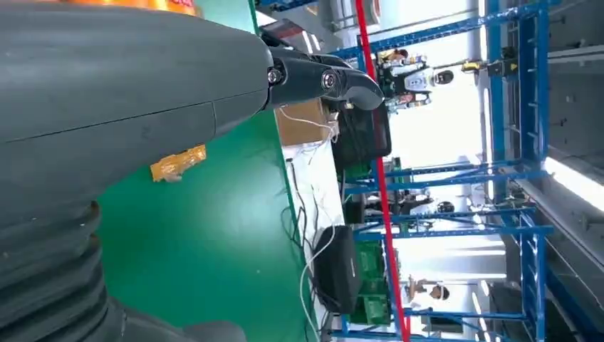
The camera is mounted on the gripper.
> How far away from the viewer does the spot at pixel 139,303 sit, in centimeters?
38.6 centimeters
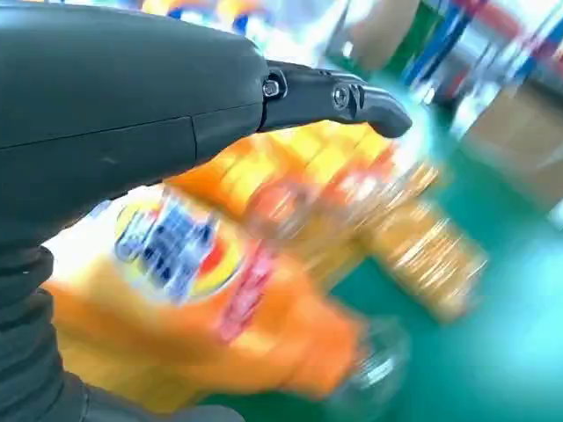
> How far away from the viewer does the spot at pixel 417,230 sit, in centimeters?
42.1 centimeters
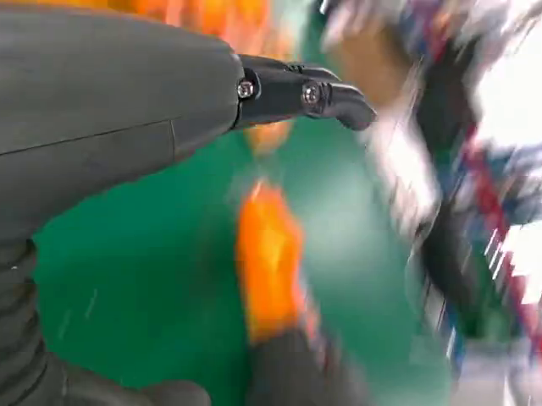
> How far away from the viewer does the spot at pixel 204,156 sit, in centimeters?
43.8 centimeters
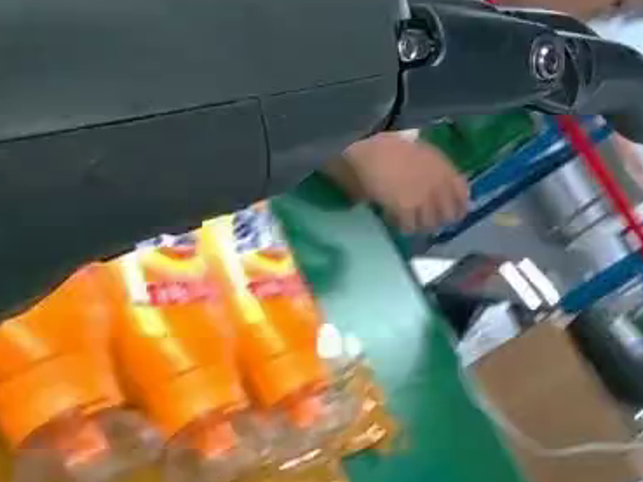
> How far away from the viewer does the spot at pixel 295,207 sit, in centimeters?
74.9 centimeters
